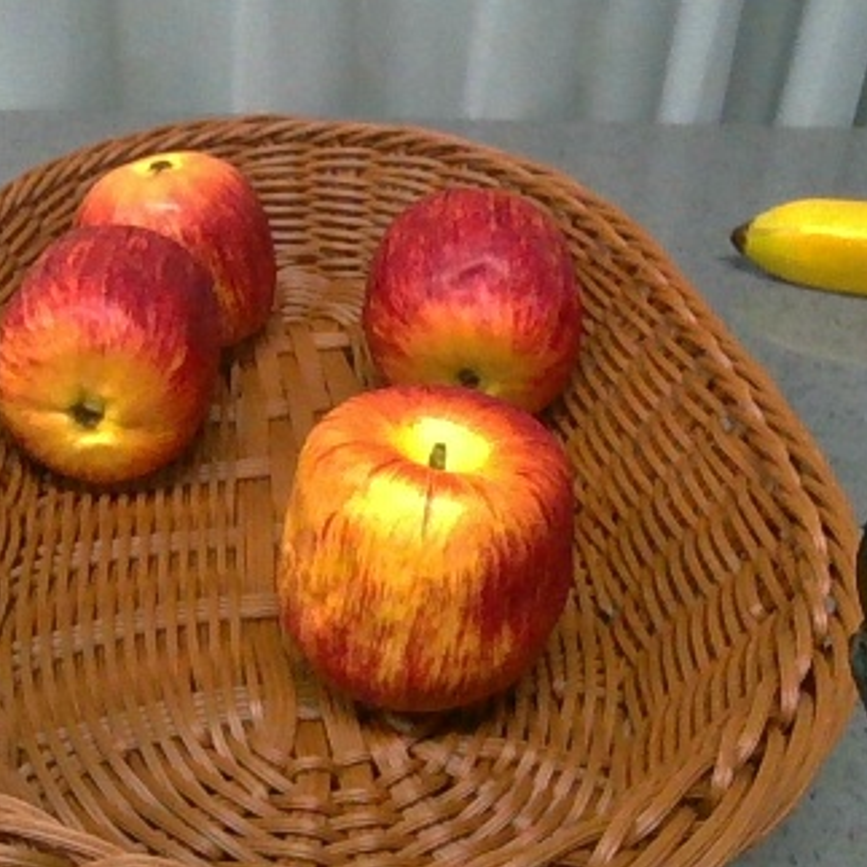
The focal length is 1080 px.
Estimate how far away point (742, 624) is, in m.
0.235
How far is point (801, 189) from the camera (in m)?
0.570
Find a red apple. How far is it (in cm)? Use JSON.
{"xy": [471, 304], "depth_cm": 31.5}
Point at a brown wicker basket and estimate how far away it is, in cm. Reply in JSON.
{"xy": [143, 769], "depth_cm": 24.1}
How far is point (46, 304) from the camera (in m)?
0.294
